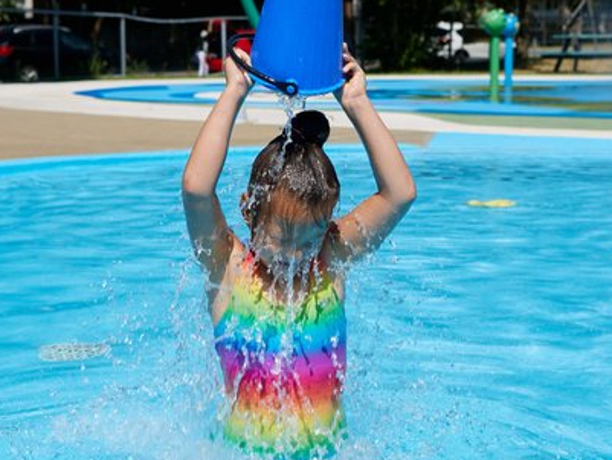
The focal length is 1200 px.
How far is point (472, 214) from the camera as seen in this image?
8.68 metres

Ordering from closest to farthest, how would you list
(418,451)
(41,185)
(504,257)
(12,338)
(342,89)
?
(342,89)
(418,451)
(12,338)
(504,257)
(41,185)

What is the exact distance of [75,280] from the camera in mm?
6516

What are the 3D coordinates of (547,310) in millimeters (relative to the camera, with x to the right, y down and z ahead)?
(1194, 400, 5952)

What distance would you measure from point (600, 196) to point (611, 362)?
4.62m

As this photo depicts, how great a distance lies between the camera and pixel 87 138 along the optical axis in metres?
13.0

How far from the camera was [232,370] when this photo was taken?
9.93 feet

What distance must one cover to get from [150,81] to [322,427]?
28257mm

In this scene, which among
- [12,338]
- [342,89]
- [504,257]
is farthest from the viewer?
[504,257]

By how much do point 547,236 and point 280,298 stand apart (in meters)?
5.25

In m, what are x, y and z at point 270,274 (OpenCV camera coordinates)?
(-0.09, 0.11, 2.95)

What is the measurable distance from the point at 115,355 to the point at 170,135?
8.39 meters

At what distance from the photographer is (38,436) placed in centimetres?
407

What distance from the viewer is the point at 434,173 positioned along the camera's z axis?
10.7 m

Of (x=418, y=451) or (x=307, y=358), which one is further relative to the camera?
(x=418, y=451)

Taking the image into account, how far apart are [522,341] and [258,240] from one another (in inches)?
108

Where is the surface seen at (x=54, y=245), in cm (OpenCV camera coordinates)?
(-160, 10, 761)

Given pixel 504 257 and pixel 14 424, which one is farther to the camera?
pixel 504 257

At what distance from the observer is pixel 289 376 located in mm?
2978

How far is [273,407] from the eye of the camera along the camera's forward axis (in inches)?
119

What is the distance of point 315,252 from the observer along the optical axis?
2.94 metres

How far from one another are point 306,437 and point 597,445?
1.39 m

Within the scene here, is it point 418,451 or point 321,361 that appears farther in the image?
point 418,451
